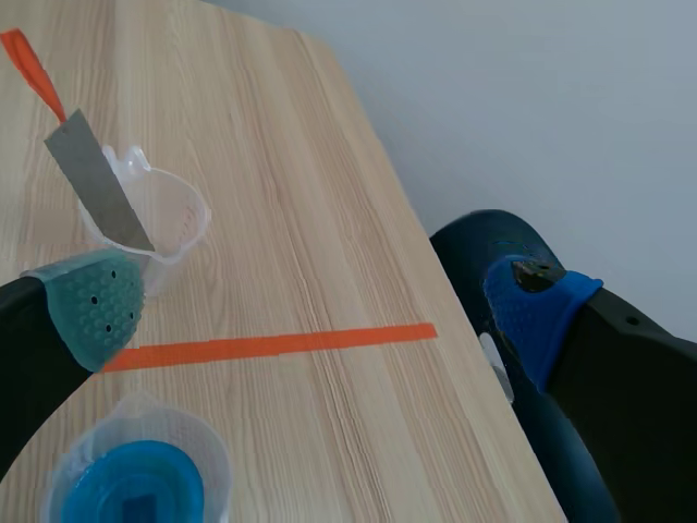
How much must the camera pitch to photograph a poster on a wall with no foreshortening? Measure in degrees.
45
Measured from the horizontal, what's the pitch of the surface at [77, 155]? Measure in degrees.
65
